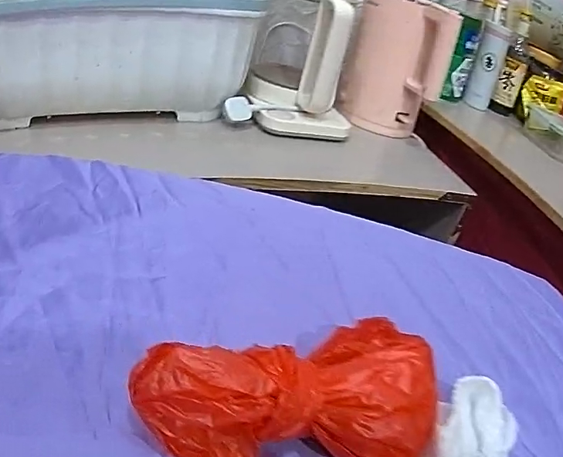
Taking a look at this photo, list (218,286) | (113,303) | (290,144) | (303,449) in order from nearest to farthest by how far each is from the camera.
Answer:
(303,449)
(113,303)
(218,286)
(290,144)

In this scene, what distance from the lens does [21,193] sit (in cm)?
36.4

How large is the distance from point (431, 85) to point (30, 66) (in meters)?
0.556

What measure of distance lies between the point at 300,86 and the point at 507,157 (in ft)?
1.116

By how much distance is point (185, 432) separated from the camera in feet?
0.660

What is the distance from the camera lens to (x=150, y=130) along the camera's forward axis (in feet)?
1.935

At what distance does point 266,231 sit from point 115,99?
310mm

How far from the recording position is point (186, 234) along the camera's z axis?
14.20 inches

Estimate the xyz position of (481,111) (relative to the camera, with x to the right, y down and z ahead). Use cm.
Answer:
(41.3, -25.6, 90.6)

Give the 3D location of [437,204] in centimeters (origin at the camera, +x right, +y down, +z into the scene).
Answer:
(22.9, -4.2, 67.7)

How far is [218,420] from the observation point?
0.197 metres

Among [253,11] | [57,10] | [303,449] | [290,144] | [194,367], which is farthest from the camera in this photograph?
[290,144]

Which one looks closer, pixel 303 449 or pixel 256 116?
pixel 303 449

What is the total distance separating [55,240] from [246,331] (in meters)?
0.157

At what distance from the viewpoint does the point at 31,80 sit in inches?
19.56

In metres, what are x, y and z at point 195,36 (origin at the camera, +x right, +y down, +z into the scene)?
(-0.094, -0.237, 0.541)

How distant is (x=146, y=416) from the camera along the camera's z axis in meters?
0.202

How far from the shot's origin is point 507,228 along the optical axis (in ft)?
2.372

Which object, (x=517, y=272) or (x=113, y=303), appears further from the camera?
(x=517, y=272)

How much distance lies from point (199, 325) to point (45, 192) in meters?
0.191

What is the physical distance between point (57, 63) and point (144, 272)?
33.4 centimetres

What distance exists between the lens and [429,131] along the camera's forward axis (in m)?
0.827

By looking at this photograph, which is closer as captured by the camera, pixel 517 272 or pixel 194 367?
pixel 194 367
